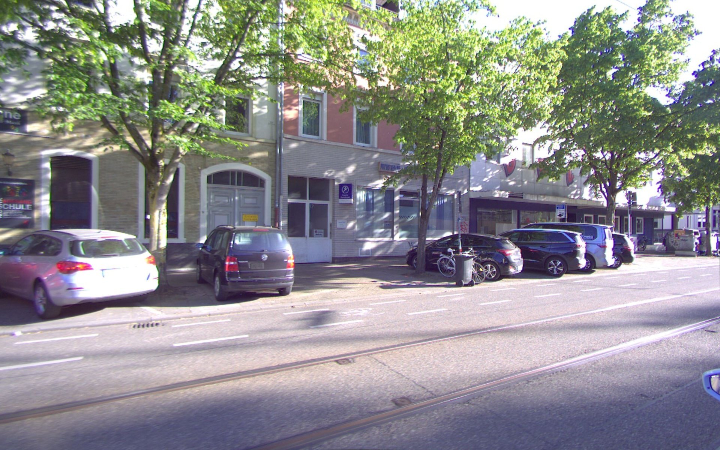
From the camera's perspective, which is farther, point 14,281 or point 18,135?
point 18,135

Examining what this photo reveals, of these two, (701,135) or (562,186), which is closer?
(701,135)

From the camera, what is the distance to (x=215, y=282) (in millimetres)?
8417

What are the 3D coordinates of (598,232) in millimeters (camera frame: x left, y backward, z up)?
(-9409, -14713, -173)

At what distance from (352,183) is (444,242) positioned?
17.0ft

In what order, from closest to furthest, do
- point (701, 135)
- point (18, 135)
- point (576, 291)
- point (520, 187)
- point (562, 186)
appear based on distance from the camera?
point (576, 291) < point (18, 135) < point (701, 135) < point (520, 187) < point (562, 186)

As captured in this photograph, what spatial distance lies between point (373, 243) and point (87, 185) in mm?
10881

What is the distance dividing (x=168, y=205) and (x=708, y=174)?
29915mm

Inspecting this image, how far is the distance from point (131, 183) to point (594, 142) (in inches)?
746

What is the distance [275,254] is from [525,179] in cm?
1908

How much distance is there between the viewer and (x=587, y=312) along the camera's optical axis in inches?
270

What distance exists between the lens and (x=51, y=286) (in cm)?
631

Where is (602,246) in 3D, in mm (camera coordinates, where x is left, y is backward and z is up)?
(-9562, -14762, -726)

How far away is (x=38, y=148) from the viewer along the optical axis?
11060 mm

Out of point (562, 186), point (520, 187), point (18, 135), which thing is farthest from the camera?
point (562, 186)

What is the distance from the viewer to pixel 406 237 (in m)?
18.2

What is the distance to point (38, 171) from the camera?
11.1 meters

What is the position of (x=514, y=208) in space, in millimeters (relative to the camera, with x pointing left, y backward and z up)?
(-9271, -22598, 1145)

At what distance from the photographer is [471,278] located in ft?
36.2

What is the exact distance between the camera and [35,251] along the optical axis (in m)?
7.08

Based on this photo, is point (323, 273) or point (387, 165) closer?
point (323, 273)

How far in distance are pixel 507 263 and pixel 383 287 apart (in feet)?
14.8

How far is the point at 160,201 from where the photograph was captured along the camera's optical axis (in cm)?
863
